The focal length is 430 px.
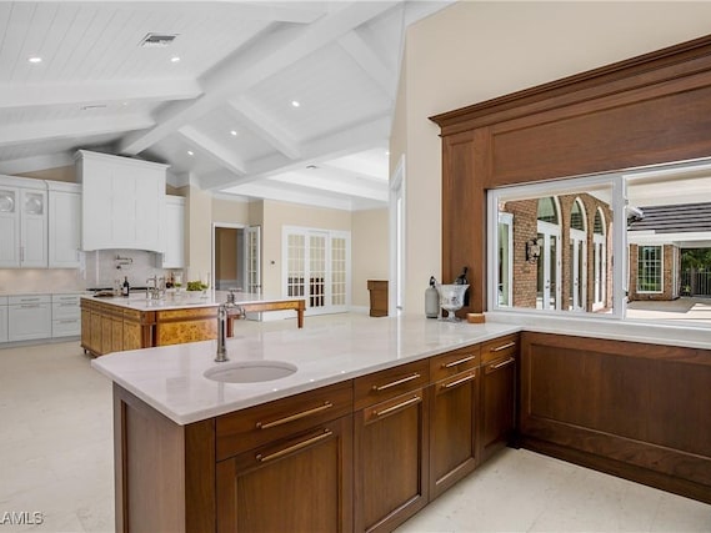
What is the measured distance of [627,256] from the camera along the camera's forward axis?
2.79 m

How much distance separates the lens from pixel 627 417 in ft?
8.56

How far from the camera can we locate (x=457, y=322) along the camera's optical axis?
3.20m

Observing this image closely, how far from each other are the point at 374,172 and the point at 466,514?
7356mm

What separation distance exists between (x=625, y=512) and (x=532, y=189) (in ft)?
6.78

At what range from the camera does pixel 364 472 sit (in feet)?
5.89

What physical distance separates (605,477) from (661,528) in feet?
1.66

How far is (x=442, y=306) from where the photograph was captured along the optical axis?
327cm

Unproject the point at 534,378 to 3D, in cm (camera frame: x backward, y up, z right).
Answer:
(-296, -78, 124)

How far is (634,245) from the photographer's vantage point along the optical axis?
2.82 metres

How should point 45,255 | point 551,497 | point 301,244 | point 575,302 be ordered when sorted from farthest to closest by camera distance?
point 301,244 > point 45,255 > point 575,302 > point 551,497

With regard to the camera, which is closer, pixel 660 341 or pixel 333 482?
pixel 333 482

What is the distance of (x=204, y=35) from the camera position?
13.5ft

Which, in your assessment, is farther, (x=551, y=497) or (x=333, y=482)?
(x=551, y=497)

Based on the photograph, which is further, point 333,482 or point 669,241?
point 669,241

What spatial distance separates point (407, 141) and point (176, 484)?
10.7 ft

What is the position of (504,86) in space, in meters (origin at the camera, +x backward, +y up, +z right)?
(-3.19, 1.35, 1.11)

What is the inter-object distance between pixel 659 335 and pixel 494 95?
2000 millimetres

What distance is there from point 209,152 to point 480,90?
570 centimetres

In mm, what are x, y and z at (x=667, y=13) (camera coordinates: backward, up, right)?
(-2530, 1508, 1858)

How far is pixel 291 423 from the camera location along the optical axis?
151 centimetres

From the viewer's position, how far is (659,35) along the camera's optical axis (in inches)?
101

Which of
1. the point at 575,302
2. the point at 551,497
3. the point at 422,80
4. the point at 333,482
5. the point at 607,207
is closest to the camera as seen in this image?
the point at 333,482
